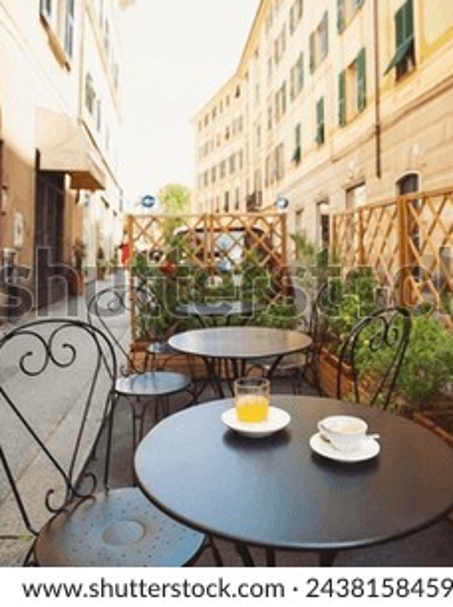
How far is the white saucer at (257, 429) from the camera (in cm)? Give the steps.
Edge pixels: (221, 420), (291, 418)
Actual size: about 20.2 cm
Size in the image = sqrt((291 - 221)^2 + (420 - 418)^2) = 70 px
Focal length: about 460 px
Distance = focal length * actual size / size in the image = 460 * 20.2 / 70 = 132.7 cm
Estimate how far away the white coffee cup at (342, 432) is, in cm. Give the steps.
Edge pixels: (318, 431), (368, 431)
Actual size: about 12.7 cm
Size in the image = 368 - 318 = 50 px
Distance = focal length * actual size / size in the image = 460 * 12.7 / 50 = 116.8 cm
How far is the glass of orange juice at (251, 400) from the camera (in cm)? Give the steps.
Edge pixels: (251, 377), (251, 423)
Actual size: about 13.5 cm
Size in the image = 423 - 377 = 46 px
Distance = focal length * actual size / size in the image = 460 * 13.5 / 46 = 135.0 cm
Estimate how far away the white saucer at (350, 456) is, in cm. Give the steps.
Edge pixels: (309, 446), (380, 450)
Actual size: about 18.0 cm
Size in the image = sqrt((380 - 309)^2 + (450 - 446)^2) = 71 px
Distance = focal length * actual size / size in the image = 460 * 18.0 / 71 = 116.6 cm
